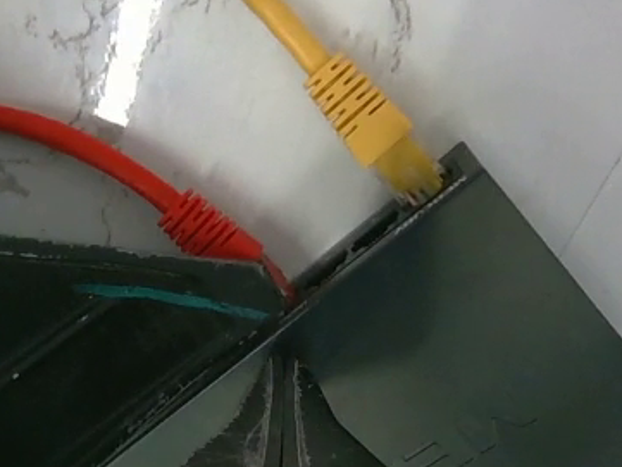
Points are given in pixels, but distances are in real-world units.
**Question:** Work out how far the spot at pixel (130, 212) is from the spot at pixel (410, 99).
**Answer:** Roughly 72 mm.

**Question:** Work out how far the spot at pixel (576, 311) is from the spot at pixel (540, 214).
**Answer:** Roughly 27 mm.

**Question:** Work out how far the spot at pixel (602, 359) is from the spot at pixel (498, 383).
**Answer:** Roughly 23 mm.

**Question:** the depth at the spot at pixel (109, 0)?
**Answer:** Around 150 mm.

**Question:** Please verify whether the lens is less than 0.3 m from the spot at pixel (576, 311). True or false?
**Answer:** True.

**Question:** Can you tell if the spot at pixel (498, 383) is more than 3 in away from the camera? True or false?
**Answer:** True.

